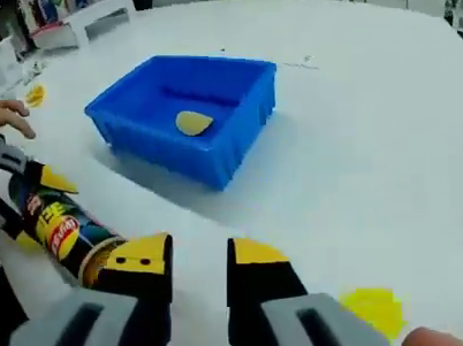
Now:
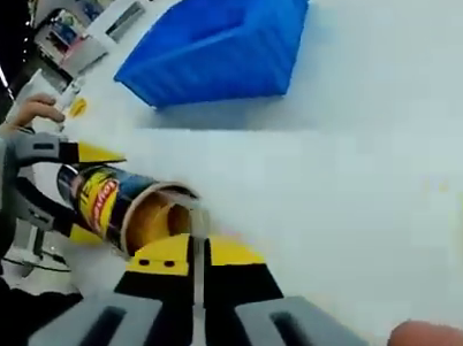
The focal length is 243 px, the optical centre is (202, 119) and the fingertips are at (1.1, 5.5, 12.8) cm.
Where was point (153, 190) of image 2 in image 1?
[110, 242]
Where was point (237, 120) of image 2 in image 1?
[181, 195]
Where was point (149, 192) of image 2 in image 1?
[106, 243]
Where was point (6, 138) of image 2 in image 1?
out of view
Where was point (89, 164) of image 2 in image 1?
[48, 189]
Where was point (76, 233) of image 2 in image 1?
[22, 239]
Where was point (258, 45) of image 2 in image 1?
[216, 158]
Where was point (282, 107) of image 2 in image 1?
[220, 201]
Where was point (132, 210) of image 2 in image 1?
[92, 254]
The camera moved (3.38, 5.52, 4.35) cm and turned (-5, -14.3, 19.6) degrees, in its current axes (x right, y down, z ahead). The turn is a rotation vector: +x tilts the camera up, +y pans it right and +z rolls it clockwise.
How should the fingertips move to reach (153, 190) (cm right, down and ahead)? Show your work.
Match in image 1: (110, 242)
Lens distortion: too large to triangulate
Depth by eye ≈ 14.3 cm
Right of the camera ≈ -3.0 cm
Down from the camera ≈ 4.4 cm
Offset = (right, down, depth) - fingertips = (-3.0, 4.4, 14.3) - (1.1, 5.5, 12.8) = (-4.1, -1.1, 1.5) cm
Would closing now pinch that exact spot? no
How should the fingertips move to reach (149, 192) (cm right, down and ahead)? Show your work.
Match in image 1: (106, 243)
Lens distortion: too large to triangulate
Depth by eye ≈ 14.0 cm
Right of the camera ≈ -3.2 cm
Down from the camera ≈ 4.5 cm
Offset = (right, down, depth) - fingertips = (-3.2, 4.5, 14.0) - (1.1, 5.5, 12.8) = (-4.3, -1.0, 1.2) cm
Would closing now pinch that exact spot? maybe
